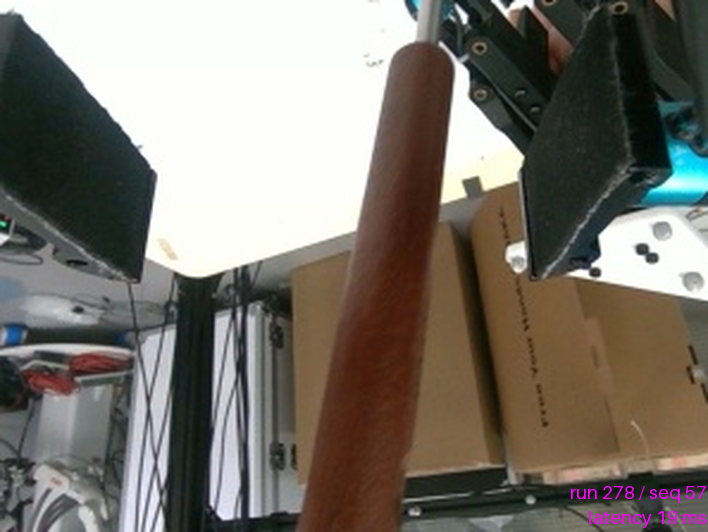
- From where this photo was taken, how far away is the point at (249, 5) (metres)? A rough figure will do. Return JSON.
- {"result_m": 0.4}
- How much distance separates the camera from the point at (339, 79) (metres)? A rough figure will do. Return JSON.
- {"result_m": 0.4}
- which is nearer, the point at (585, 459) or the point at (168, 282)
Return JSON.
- {"result": "point at (585, 459)"}
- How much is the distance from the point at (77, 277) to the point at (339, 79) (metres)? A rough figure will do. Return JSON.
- {"result_m": 2.2}
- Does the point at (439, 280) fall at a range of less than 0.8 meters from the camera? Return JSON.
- {"result": false}
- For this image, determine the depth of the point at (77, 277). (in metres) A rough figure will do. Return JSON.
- {"result_m": 2.3}
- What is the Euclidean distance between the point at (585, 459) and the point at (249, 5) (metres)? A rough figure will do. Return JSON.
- {"result_m": 1.3}
